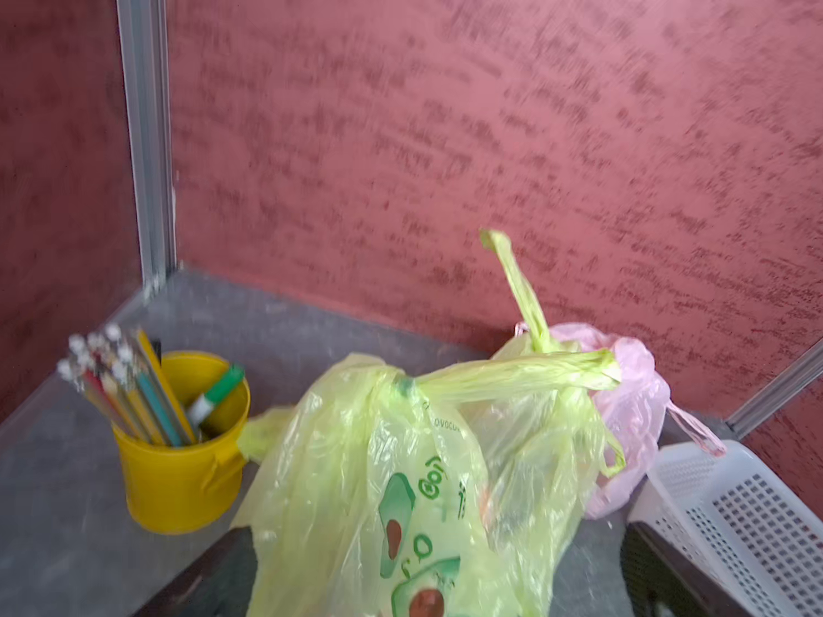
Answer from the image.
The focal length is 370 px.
What distance is the yellow pencil cup from the robot's fingertips, in centimeters? Answer: 27.7
